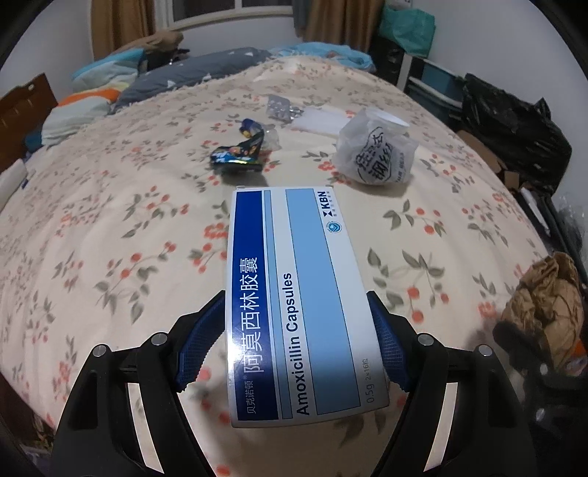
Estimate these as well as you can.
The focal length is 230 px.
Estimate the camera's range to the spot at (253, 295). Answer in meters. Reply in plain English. 0.098 metres, roughly.
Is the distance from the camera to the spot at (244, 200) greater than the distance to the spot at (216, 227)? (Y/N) N.
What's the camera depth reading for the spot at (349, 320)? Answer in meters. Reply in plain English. Maybe 0.092 metres.
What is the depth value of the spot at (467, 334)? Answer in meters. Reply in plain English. Roughly 0.141 metres from the viewpoint.
